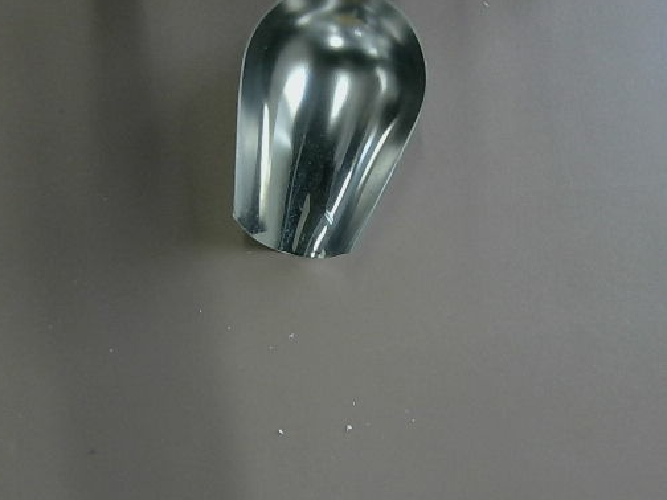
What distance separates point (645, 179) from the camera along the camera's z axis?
36.1 centimetres

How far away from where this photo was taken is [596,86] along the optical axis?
35.8 cm

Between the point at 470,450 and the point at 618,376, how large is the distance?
10.0 centimetres

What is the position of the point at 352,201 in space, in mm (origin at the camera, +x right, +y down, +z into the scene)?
(11, -27, 337)

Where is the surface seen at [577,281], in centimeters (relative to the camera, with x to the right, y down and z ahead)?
(14.6, 1.9, 36.1)

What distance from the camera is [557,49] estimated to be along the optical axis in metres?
0.357

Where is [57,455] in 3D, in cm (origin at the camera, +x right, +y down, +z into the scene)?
(-15.4, 11.5, 35.5)

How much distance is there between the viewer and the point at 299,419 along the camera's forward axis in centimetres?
35.8

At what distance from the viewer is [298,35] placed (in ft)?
1.032

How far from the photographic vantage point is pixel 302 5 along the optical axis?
1.009ft

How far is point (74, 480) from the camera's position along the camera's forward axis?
0.356 metres

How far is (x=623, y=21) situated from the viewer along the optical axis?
358 millimetres

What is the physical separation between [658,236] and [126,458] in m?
0.338

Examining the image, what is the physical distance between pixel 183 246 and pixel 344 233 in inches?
3.67

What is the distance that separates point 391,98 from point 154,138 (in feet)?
0.450

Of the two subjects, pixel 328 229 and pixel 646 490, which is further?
pixel 646 490

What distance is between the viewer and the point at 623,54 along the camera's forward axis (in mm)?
358

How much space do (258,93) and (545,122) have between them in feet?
0.559

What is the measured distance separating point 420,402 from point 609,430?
116 millimetres
